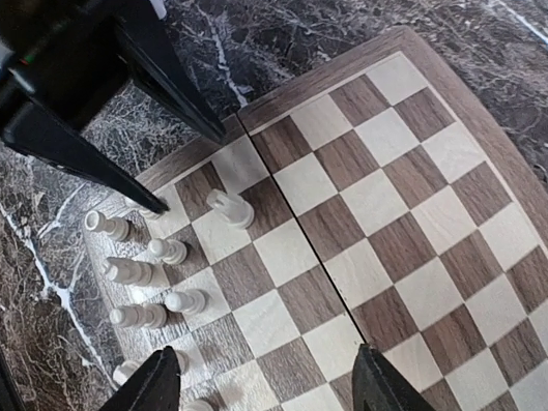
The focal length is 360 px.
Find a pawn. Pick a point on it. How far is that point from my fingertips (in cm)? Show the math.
Where the fingertips would meet: at (266, 368), depth ≈ 9.4 cm
Pawn: at (231, 207), depth ≈ 20.6 cm
Forward = object depth - fingertip depth = 20.6 - 9.4 = 11.2 cm
Right of the fingertips ≈ -2.0 cm
Down from the fingertips ≈ -4.1 cm
Straight-line distance = sqrt(forward^2 + right^2 + down^2) = sqrt(11.2^2 + (-2.0)^2 + (-4.1)^2) = 12.1 cm
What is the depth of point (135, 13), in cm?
14.2
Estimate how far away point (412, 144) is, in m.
0.201
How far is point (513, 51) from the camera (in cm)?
22.7
